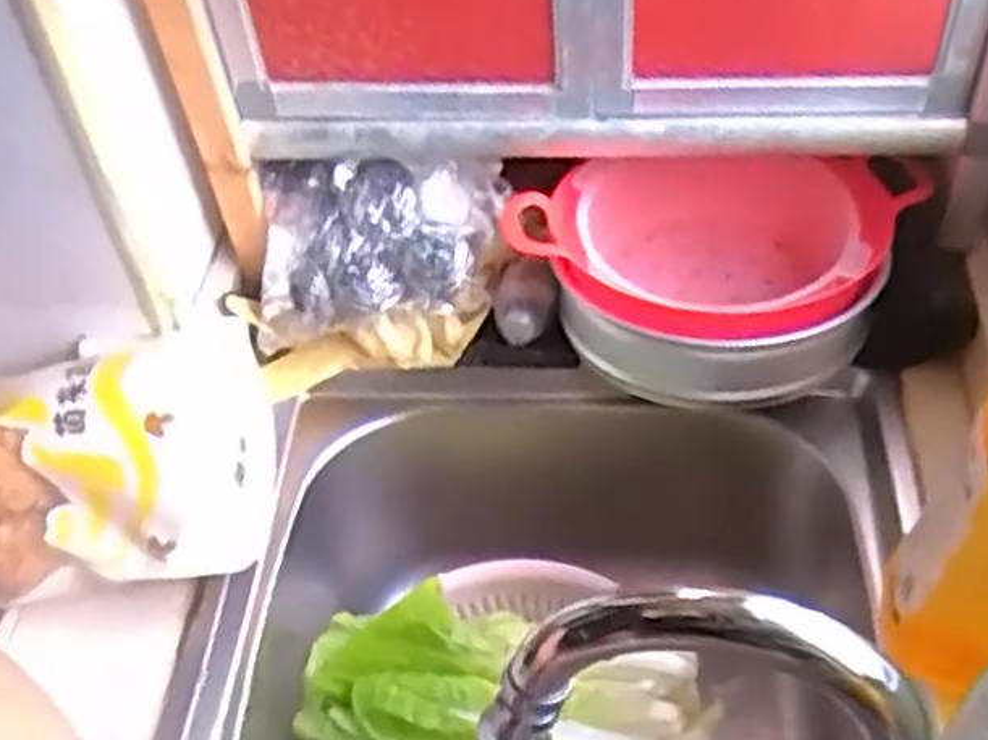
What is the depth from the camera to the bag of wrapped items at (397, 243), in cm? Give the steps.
Edges: (265, 253), (504, 253)
Actual size parallel to the image plane ≈ 15.6 cm
Apparent size = 504 − 265 = 239 px
Focal length ≈ 1130 px
Distance from the camera = focal length × actual size ÷ apparent size = 1130 × 15.6 ÷ 239 = 73.8 cm
